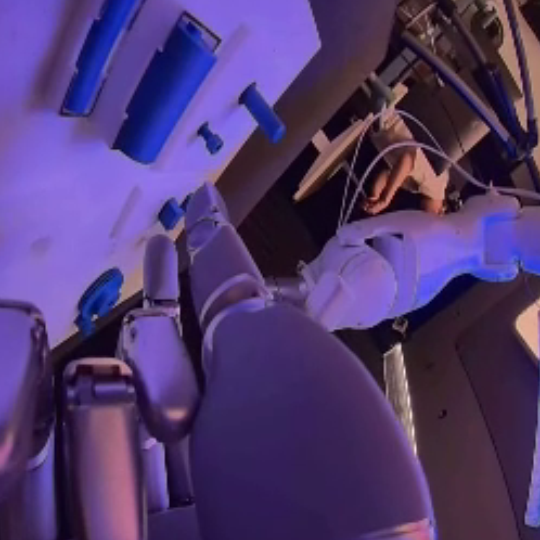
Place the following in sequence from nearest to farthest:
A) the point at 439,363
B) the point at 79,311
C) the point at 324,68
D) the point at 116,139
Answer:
the point at 116,139 < the point at 79,311 < the point at 324,68 < the point at 439,363

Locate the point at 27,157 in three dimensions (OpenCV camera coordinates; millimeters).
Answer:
(-112, -49, 105)

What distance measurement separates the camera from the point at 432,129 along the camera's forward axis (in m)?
1.346

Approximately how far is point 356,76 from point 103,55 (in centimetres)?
59.6

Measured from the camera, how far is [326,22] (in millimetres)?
276

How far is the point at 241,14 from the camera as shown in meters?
0.167

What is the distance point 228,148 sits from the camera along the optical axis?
32.2 centimetres

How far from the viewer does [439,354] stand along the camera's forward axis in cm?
263.4

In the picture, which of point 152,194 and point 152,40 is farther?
point 152,194

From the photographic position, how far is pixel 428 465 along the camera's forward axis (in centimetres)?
188.3

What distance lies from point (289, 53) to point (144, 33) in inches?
7.81

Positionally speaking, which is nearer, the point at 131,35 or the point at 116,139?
the point at 131,35

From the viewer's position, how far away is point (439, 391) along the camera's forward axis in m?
2.313

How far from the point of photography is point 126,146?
0.134 metres

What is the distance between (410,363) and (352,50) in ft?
9.922

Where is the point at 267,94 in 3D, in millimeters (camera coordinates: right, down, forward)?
(2, -149, 295)

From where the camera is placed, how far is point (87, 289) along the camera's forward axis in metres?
0.267

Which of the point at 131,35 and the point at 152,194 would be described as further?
the point at 152,194

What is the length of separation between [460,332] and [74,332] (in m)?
3.145

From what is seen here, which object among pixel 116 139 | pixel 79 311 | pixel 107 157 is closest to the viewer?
pixel 116 139

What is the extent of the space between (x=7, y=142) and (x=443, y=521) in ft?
7.523

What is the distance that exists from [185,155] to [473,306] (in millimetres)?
3268

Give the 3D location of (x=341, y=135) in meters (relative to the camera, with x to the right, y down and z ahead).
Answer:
(0.421, -0.622, 1.639)
